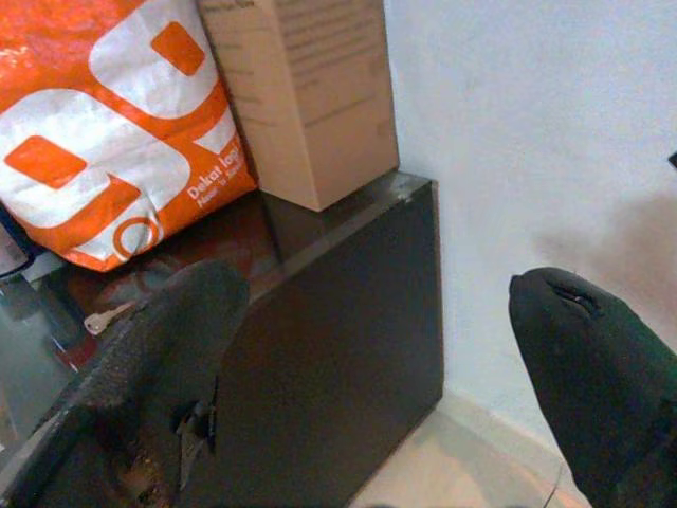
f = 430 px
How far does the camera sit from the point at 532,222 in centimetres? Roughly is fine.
Approx. 56cm
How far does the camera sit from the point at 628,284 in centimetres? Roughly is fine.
Approx. 52cm
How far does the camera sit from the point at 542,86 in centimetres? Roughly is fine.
Approx. 46cm
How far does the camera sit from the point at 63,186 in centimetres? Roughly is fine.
Approx. 48cm
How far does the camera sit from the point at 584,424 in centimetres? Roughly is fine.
Approx. 7cm
